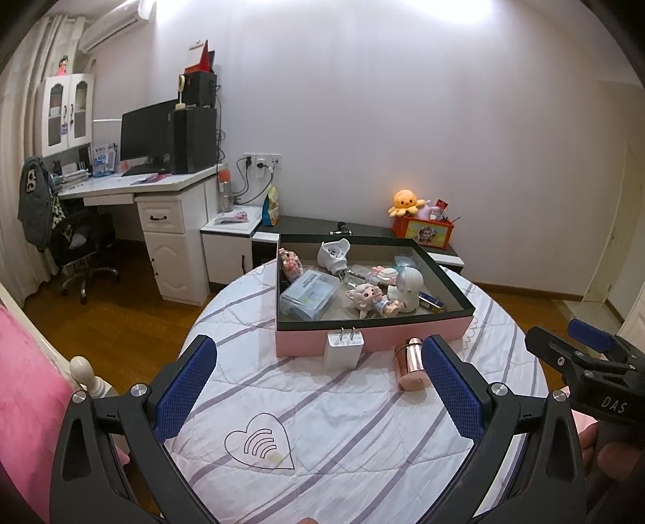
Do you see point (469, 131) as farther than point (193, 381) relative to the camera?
Yes

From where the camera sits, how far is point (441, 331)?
1.000ft

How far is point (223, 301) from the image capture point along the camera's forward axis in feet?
1.19

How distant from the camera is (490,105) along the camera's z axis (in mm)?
1037

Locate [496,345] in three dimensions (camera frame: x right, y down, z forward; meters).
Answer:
(0.291, 0.129, 0.308)

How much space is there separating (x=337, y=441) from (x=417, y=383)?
11.5 centimetres

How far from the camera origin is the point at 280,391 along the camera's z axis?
0.796 ft

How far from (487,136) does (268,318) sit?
5.505 feet

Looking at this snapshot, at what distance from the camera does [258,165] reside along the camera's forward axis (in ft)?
4.58

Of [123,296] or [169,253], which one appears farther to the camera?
[123,296]

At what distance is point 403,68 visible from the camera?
1.03 meters

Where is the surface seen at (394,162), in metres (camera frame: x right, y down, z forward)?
(0.463, -0.607, 1.331)

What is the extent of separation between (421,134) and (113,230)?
7.101 feet

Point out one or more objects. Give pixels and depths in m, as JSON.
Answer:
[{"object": "striped cloth", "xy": [323, 423], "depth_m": 0.213}, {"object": "monitor", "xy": [149, 133], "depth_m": 1.156}, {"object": "rose-gold jar", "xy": [411, 365], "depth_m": 0.250}, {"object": "white plug charger", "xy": [344, 349], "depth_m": 0.260}]

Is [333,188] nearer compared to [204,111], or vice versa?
[204,111]

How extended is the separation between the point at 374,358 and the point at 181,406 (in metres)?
0.27

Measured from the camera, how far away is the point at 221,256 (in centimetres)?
130.5

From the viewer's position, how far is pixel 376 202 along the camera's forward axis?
4.814ft
